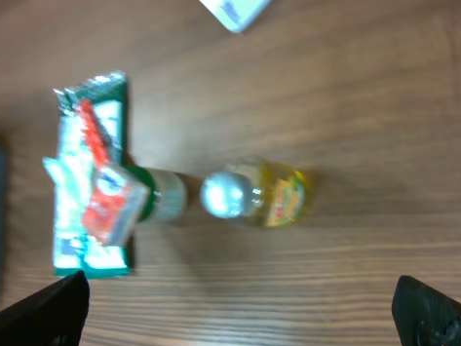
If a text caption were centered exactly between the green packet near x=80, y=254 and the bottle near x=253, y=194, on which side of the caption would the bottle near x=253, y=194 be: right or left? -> Right
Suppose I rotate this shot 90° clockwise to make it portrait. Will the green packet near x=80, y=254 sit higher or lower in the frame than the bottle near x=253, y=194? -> Higher
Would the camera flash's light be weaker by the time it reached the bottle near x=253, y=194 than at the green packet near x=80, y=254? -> No
